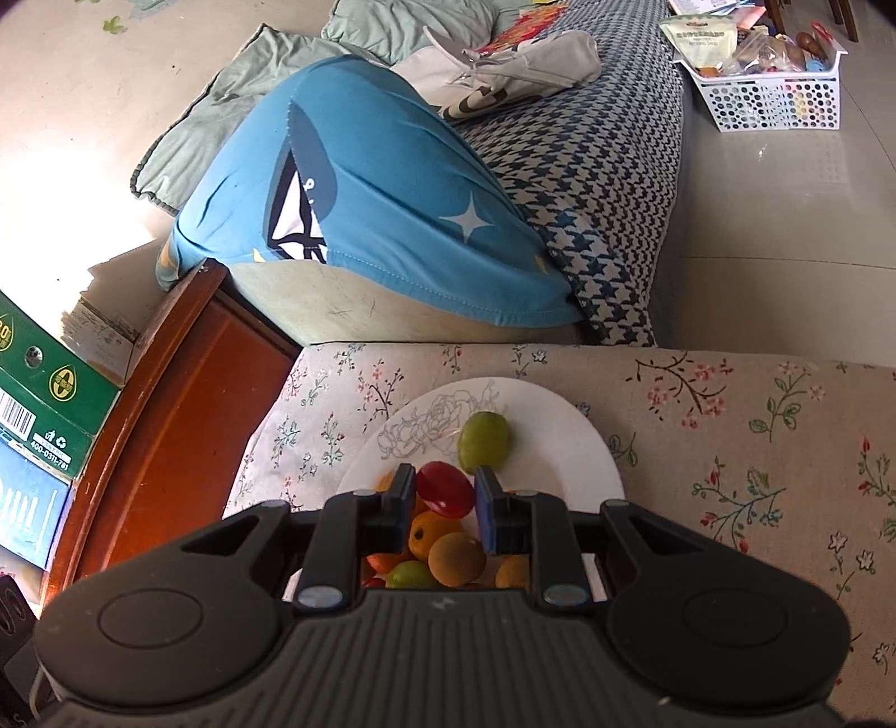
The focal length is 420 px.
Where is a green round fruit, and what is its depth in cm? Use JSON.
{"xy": [483, 443], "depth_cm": 21.8}
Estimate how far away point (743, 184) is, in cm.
61.2
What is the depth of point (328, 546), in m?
0.07
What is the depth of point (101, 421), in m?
0.30
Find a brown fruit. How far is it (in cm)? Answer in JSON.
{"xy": [455, 557], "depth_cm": 17.9}
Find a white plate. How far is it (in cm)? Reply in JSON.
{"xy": [558, 456], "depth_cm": 20.3}
